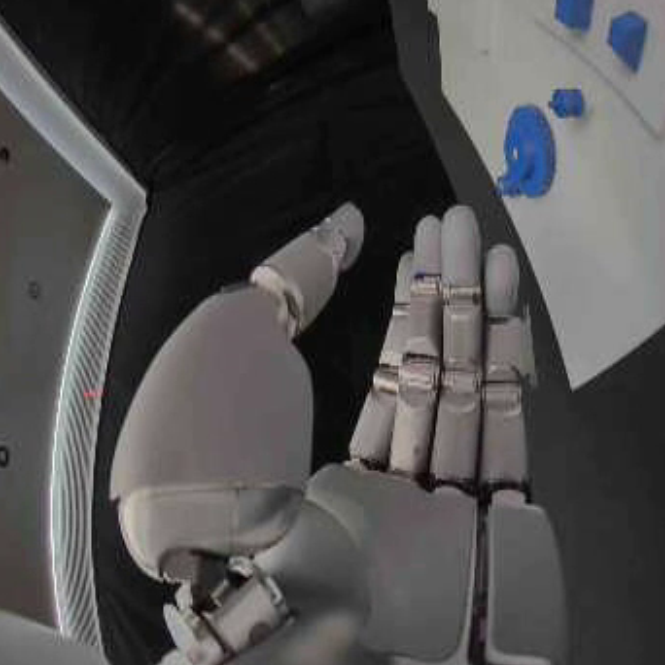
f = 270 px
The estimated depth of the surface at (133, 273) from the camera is 127.3 cm.
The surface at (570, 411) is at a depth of 19.0 cm.
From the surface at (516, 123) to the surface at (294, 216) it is 93.5 cm.
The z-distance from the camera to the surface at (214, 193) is 121.5 cm.
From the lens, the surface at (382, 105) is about 105.3 cm away.
